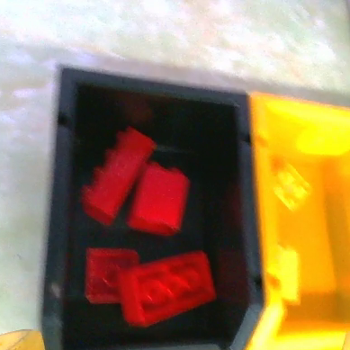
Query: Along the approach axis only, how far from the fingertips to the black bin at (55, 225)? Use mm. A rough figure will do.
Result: 84
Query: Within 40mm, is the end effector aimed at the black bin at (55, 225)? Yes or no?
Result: No
